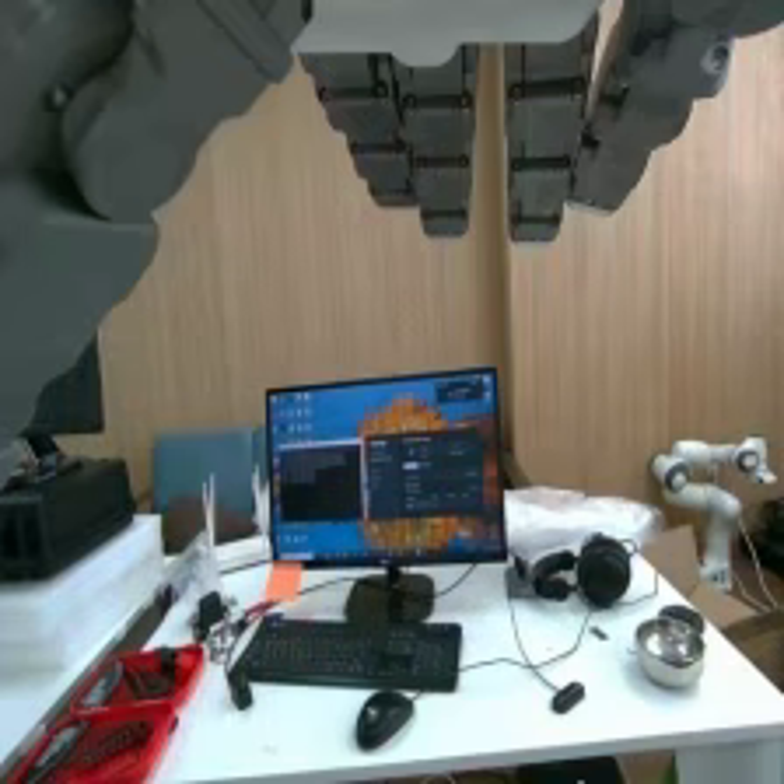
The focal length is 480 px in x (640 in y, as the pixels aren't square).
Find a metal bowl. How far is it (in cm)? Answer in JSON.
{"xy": [670, 652], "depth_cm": 80.4}
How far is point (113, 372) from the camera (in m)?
2.764
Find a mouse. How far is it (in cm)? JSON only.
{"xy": [386, 715], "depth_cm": 76.6}
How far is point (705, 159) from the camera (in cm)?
255.1
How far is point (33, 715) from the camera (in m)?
0.895
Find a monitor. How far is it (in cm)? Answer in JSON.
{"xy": [390, 474], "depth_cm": 109.3}
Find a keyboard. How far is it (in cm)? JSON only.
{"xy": [411, 656], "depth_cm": 91.7}
